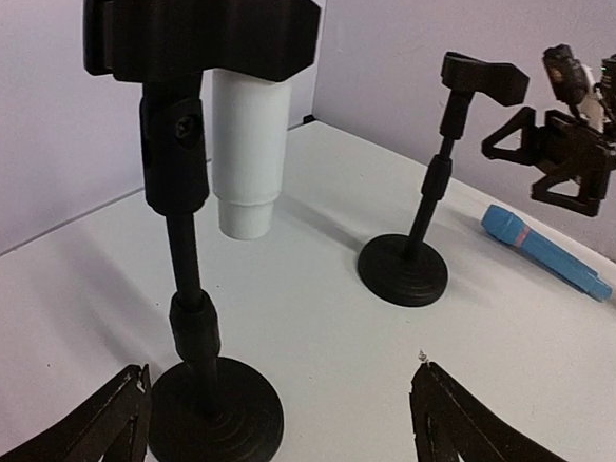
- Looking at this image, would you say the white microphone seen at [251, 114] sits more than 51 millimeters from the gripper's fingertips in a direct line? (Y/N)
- Y.
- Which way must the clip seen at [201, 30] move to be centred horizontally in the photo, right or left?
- Right.
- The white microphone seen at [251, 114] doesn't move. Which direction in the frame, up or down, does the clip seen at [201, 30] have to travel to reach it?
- Down.
